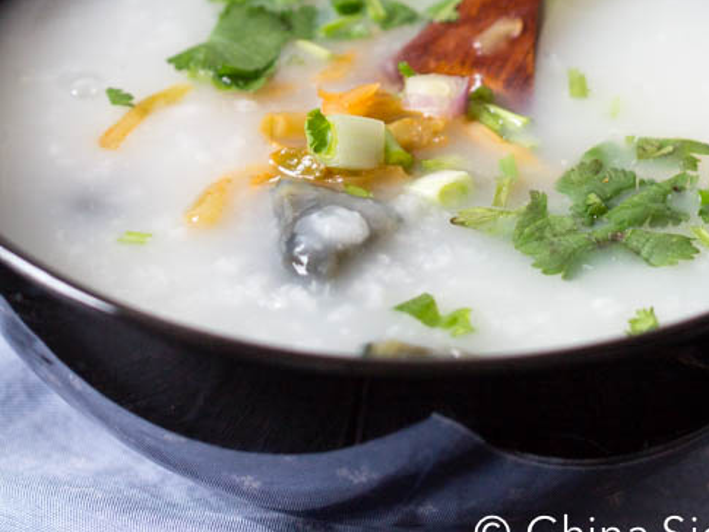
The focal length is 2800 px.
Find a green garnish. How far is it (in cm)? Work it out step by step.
Position in the image: (586, 236)
Edge pixels: (452, 221), (692, 241)
Span in the image = sqrt((692 - 452)^2 + (241 - 221)^2) = 241 px
Real span ≈ 3.6 cm
Distance = focal length * real span / span in the image = 2800 * 3.6 / 241 = 41.8 cm
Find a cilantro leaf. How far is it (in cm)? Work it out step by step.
Position in the image: (239, 48)
Edge pixels: (186, 72), (288, 24)
Span in the image = sqrt((288 - 186)^2 + (72 - 24)^2) = 113 px
Real span ≈ 1.8 cm
Distance = focal length * real span / span in the image = 2800 * 1.8 / 113 = 44.6 cm
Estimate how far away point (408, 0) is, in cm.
47.8
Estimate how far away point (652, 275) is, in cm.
41.9
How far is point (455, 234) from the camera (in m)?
0.424
